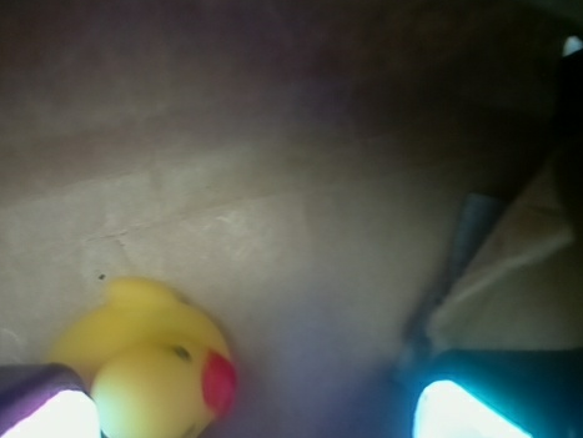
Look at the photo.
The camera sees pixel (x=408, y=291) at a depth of 4 in.
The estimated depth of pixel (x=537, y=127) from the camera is 4 in.
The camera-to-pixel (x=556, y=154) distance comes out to 4 in.
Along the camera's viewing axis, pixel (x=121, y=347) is 3 in out.
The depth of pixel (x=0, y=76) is 3 in.
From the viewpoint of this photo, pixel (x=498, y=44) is 3 in away.
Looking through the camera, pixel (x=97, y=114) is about 3 in away.
